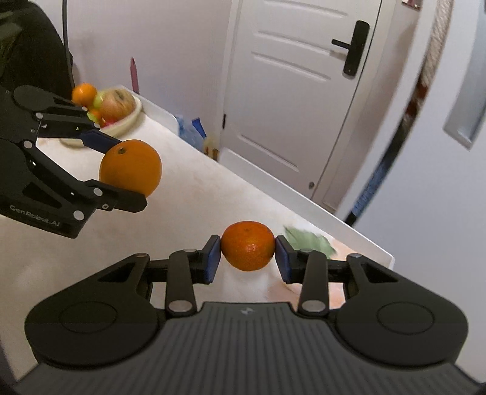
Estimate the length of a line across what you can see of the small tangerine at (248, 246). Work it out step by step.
Actual size ≈ 3.1 cm
Edge pixels: (248, 221), (248, 271)
Size in the image = 271 - 221 = 50 px
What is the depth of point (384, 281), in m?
0.069
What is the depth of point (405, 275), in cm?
28.5
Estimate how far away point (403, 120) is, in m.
0.214
